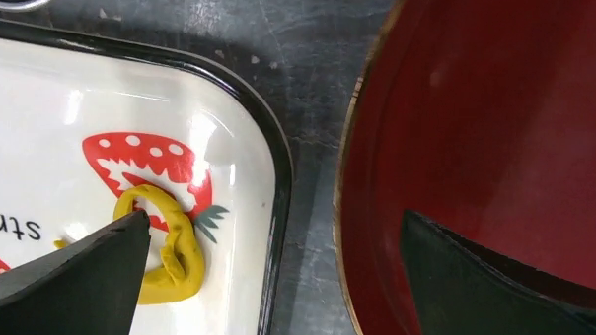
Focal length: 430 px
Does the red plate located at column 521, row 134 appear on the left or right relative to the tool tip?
right
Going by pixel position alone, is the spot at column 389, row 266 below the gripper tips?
yes
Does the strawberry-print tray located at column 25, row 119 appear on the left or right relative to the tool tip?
left
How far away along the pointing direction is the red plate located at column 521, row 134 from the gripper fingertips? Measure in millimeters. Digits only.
19
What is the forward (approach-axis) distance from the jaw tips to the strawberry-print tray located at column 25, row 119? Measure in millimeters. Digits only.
52
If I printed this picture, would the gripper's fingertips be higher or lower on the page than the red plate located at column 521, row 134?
lower
